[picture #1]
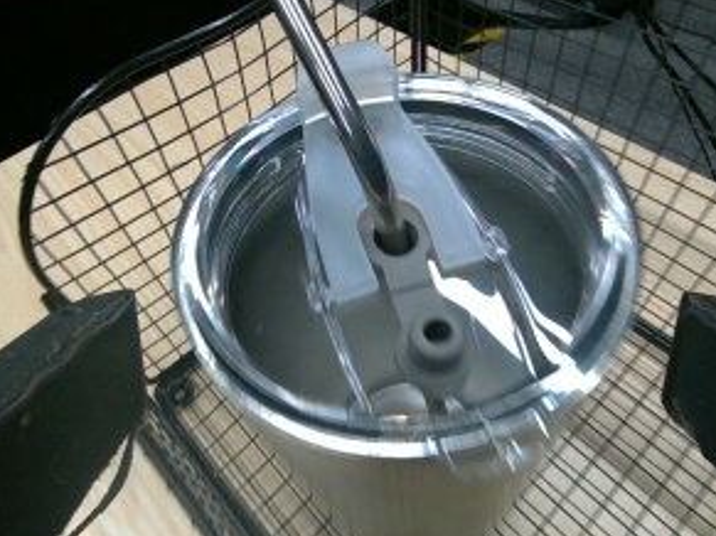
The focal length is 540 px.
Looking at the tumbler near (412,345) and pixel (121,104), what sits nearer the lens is the tumbler near (412,345).
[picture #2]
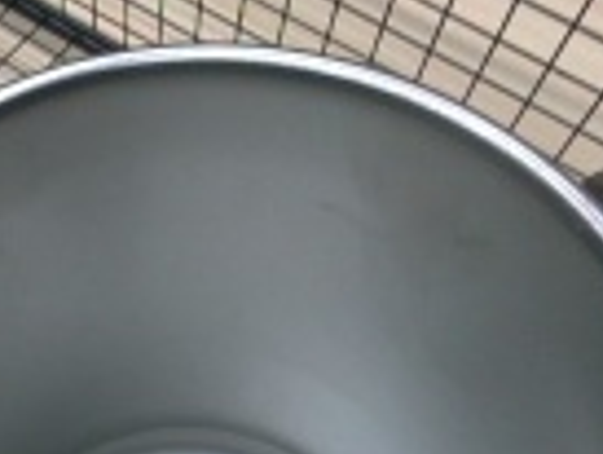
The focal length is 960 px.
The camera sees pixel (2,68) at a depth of 11.7 inches.
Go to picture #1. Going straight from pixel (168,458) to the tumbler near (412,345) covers 8.0 inches.
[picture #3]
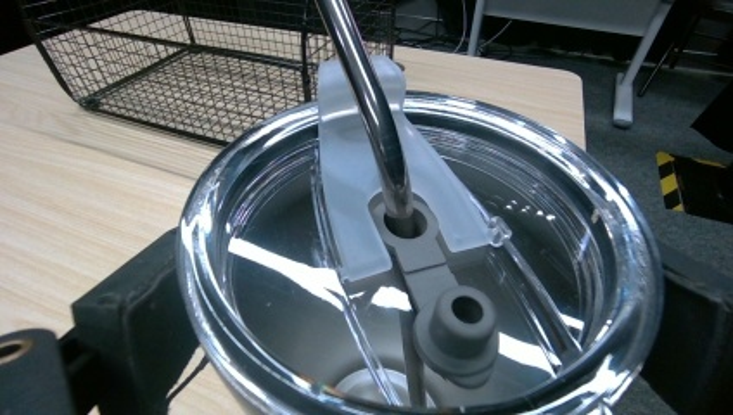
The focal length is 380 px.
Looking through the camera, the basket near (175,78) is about 19.4 inches away.
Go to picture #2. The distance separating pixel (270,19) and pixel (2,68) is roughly 3.5 inches.
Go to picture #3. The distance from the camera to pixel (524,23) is 80.8 inches.
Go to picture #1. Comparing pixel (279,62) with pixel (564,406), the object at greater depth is pixel (279,62).
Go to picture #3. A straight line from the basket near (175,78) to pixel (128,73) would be 2.8 inches long.
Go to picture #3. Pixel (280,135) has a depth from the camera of 3.8 inches.
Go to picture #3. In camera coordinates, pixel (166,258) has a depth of 2.7 inches.
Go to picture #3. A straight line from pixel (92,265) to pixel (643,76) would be 88.6 inches long.
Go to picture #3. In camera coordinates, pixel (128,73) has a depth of 19.8 inches.
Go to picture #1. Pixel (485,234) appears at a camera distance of 4.3 inches.
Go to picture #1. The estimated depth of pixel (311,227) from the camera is 4.4 inches.
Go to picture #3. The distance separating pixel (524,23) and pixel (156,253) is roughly 94.8 inches.
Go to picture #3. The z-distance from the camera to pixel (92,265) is 10.7 inches.
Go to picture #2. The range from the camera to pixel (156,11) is 12.6 inches.
